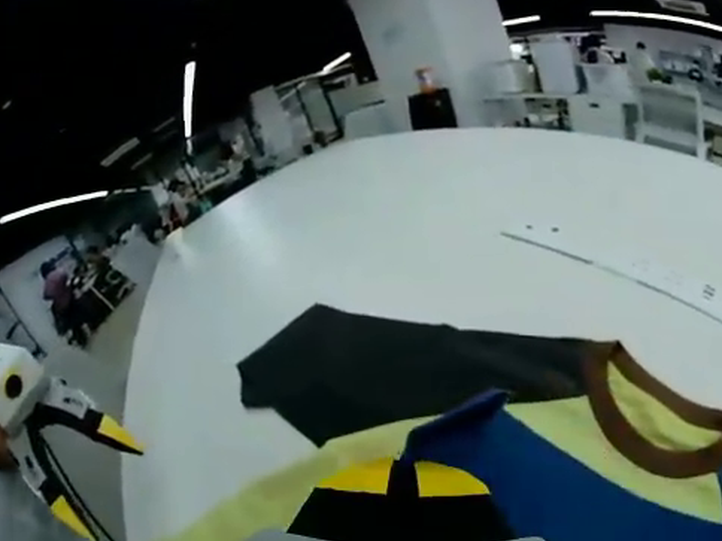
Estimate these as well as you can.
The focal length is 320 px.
Q: distance between the point at column 193, row 151 and the point at column 206, row 347?
(A) 8.59 m (B) 5.21 m

B

Is the point at column 598, row 209 located more distant from the camera compared to the point at column 515, row 206?
(A) Yes (B) No

B

Check which of the point at column 545, row 161 and the point at column 504, row 279 is farther from the camera.
(A) the point at column 545, row 161 (B) the point at column 504, row 279

A

What is the Euclidean distance between the point at column 284, row 474 and the point at column 504, row 279?
(A) 0.54 m (B) 0.26 m

B

Which would the camera see as farther away: the point at column 206, row 347 or the point at column 284, row 474?
(A) the point at column 284, row 474 (B) the point at column 206, row 347

B

